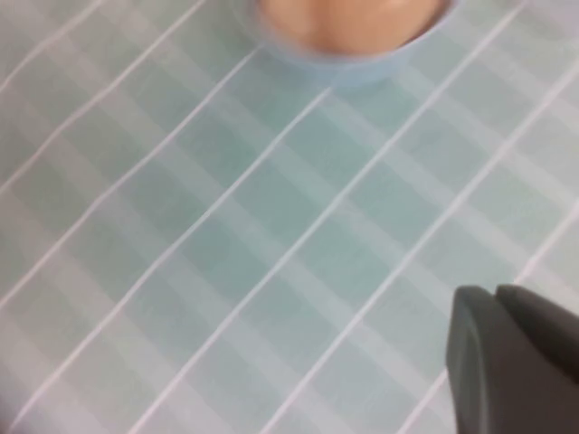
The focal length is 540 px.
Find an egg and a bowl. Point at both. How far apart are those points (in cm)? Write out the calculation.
Egg: pixel (355, 27), depth: about 24.4 cm
Bowl: pixel (335, 70), depth: about 27.3 cm
Offset across the image: about 1.2 cm
Depth offset = 27.3 - 24.4 = 2.9 cm
Straight-line distance = sqrt(offset across the image^2 + depth offset^2) = sqrt(1.2^2 + 2.9^2) = 3.1 cm
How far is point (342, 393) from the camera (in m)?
0.262
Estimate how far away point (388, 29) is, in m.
0.246
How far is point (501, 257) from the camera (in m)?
0.277
